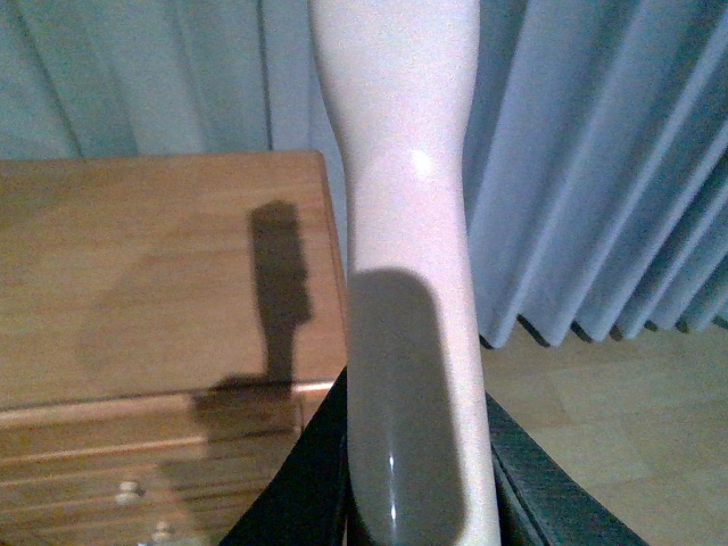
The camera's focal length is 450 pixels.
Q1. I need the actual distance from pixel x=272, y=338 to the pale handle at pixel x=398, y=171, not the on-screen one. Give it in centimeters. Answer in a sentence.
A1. A straight line from pixel x=272, y=338 to the pale handle at pixel x=398, y=171 would be 35.6 centimeters long.

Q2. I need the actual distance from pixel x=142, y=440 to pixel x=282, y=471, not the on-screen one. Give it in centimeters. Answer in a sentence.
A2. A straight line from pixel x=142, y=440 to pixel x=282, y=471 would be 39.3 centimeters long.

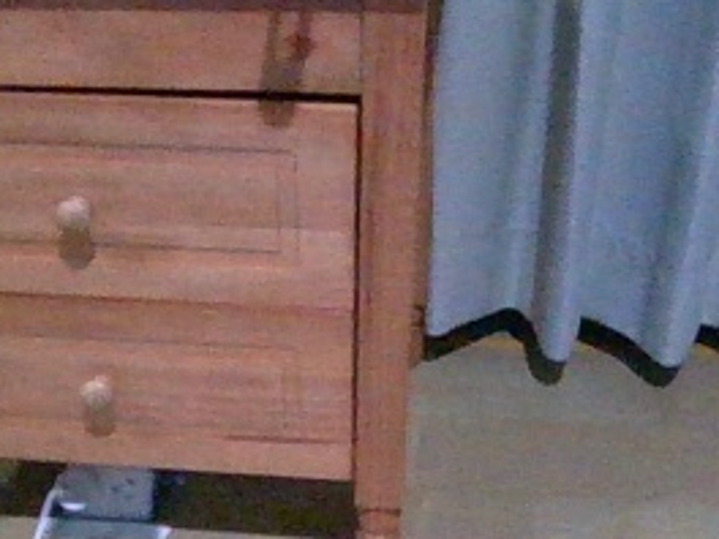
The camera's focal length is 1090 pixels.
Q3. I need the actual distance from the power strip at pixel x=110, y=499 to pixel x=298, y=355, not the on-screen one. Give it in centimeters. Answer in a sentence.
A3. A straight line from the power strip at pixel x=110, y=499 to pixel x=298, y=355 would be 27.4 centimeters long.

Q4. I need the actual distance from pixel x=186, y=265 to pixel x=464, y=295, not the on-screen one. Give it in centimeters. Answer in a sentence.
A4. A straight line from pixel x=186, y=265 to pixel x=464, y=295 would be 39.5 centimeters long.

